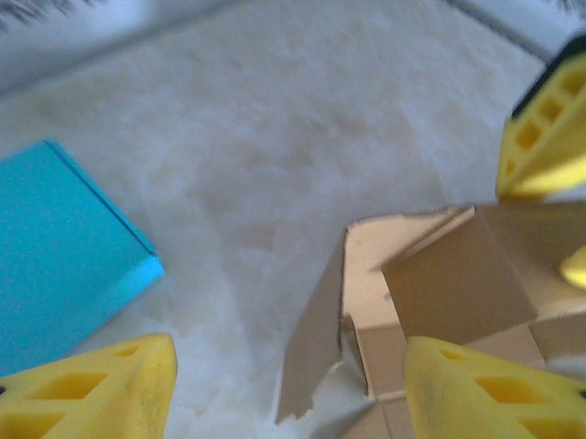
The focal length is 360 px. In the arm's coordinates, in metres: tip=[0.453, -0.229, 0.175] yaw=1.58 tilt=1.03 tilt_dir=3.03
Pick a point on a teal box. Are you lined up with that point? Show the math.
Teal box: at (76, 261)
Going straight down, the gripper lands at: (240, 408)
Error right in the image ≈ -0.111 m
Error up in the image ≈ 0.078 m
Image right, in the arm's axes = (cos(yaw), sin(yaw)) = (cos(1.58), sin(1.58)) = (-0.009, 1.000)
Image up, in the arm's axes = (-sin(yaw), cos(yaw)) = (-1.000, -0.009)
Move = error right × image right + error up × image up = -0.111 × (-0.009, 1.000) + 0.078 × (-1.000, -0.009) = (-0.077, -0.112) m
Goal = tip + move = (0.453, -0.229) + (-0.077, -0.112) = (0.376, -0.341) m
Distance to move = √((-0.077)² + (-0.112)²) = 0.136 m
Lined up (within 0.02 m)? 0.136 ≥ 0.02, so no
